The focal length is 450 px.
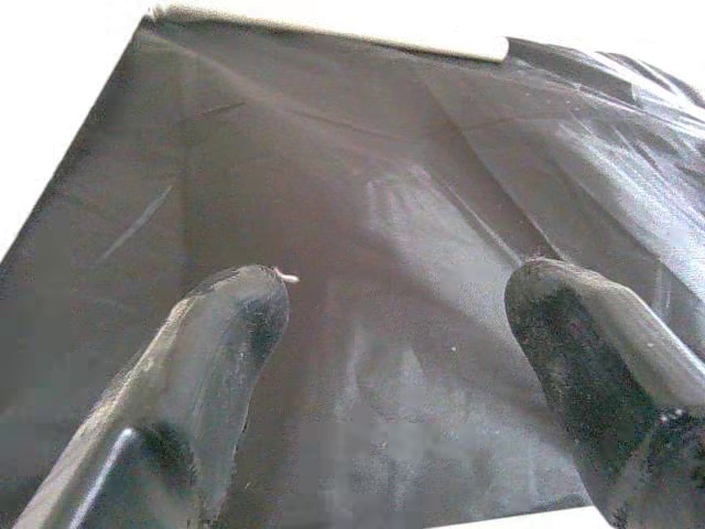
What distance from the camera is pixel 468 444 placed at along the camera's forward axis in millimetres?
186

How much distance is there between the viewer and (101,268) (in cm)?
21.1

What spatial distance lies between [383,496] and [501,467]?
5.2 cm

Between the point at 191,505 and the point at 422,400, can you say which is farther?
the point at 422,400

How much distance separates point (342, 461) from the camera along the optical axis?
0.556ft

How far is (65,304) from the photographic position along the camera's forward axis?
0.193 metres

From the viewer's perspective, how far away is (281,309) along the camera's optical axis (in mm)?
96

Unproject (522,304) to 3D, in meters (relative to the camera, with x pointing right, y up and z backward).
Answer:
(0.035, -0.009, -0.095)

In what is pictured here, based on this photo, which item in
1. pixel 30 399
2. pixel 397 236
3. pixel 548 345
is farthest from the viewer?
pixel 397 236

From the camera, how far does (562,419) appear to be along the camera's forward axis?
0.262 ft

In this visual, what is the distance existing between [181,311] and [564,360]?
0.218ft

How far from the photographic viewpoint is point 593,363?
0.071 meters

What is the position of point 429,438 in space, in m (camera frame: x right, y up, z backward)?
(0.031, -0.072, -0.185)

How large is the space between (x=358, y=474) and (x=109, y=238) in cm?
16.4

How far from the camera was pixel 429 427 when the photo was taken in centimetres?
18.8

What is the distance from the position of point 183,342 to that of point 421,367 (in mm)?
153

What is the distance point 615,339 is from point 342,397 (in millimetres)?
136

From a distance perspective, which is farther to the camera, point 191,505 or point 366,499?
point 366,499

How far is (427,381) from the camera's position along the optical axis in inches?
7.91

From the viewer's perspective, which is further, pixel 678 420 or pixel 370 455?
pixel 370 455

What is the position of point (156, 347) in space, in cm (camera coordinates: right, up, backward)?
(-2.9, -1.2, -6.6)

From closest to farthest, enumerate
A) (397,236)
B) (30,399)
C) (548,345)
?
(548,345) < (30,399) < (397,236)

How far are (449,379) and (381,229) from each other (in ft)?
0.288
